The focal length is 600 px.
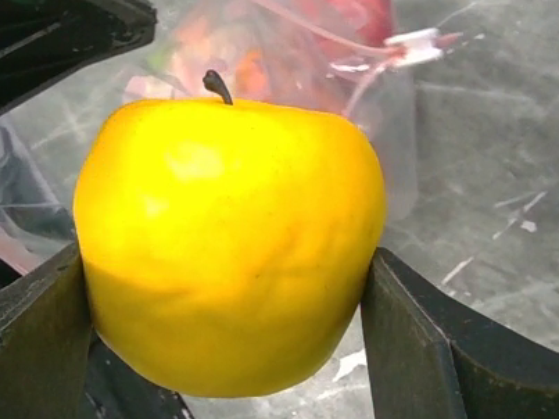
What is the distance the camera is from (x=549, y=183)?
36.5 centimetres

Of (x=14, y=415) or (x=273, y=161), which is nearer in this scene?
(x=14, y=415)

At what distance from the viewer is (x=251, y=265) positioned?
0.394 ft

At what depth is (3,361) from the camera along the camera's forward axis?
0.283 ft

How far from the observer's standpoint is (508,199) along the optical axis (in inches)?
14.66

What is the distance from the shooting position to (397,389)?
11.1 centimetres

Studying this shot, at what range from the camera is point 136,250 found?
0.119 m

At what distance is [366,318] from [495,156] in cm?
27.3

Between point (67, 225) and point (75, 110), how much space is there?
10.4 cm

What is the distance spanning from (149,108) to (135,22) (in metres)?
0.092

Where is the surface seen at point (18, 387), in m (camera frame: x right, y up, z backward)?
(-0.040, -0.027, -0.092)

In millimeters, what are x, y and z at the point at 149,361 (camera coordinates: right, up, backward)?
(-29, -33, -132)

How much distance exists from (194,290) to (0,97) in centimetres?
11.6

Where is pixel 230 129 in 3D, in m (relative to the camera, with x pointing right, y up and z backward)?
(-0.010, 0.016, -0.122)

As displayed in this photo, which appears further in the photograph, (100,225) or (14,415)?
(100,225)

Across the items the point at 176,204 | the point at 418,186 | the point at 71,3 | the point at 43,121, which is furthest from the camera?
the point at 43,121

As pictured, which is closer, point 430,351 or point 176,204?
point 430,351

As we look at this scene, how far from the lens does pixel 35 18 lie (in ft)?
0.587

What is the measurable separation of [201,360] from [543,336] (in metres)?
0.283

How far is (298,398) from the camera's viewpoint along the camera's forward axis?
0.403m

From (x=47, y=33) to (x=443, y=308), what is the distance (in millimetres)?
150

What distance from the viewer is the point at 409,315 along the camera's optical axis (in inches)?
3.96

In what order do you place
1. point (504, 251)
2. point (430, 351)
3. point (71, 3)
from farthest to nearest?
1. point (504, 251)
2. point (71, 3)
3. point (430, 351)
